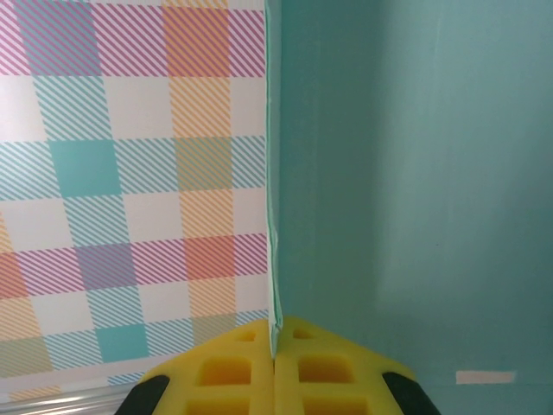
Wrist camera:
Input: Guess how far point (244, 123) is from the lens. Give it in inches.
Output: I'd say 20.7 inches.
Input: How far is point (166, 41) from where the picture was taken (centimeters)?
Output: 46.1 centimeters or so.
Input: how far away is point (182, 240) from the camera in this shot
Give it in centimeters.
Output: Depth: 58.7 centimeters.
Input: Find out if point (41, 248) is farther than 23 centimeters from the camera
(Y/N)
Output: Y
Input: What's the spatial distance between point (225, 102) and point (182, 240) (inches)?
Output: Close to 9.6 inches.
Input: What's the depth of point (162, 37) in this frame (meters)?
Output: Roughly 0.459 meters from the viewpoint.
